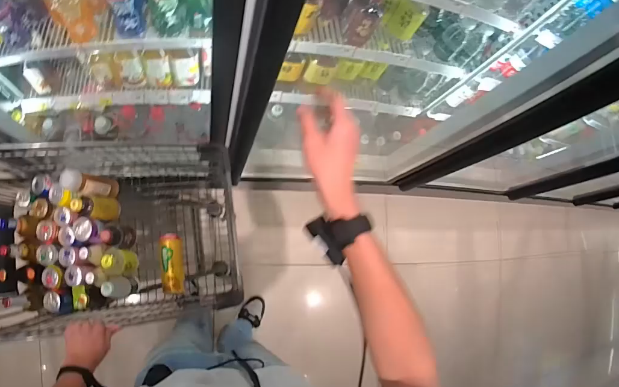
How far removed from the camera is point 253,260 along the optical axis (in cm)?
150.1

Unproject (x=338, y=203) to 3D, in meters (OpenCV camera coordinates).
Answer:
(0.036, 0.011, 0.451)

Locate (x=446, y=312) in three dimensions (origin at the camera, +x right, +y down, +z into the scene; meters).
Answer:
(0.716, 0.558, 1.703)

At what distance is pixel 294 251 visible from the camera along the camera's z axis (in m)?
1.511

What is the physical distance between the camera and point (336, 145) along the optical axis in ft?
1.502

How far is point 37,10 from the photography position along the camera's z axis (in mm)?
623

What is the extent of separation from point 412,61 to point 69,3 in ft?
2.596

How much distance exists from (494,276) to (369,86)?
1299 mm

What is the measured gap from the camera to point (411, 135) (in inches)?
49.92

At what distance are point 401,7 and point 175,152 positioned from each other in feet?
3.627

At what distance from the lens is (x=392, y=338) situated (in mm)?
400

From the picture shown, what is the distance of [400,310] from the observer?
40.6 cm

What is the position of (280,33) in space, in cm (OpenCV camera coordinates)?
(-2.7, -20.3, 44.3)

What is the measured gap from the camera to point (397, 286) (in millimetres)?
421

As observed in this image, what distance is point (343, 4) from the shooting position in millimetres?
781
